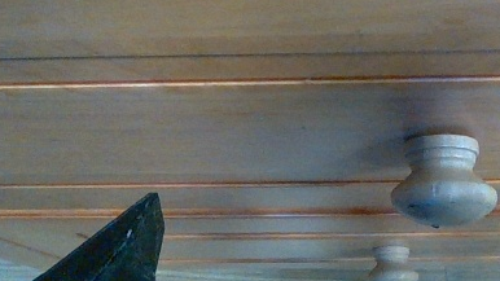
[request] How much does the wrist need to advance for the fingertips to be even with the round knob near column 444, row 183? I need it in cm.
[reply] 0.6 cm.
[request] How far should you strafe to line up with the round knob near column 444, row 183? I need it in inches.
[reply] That's 0.7 in right.
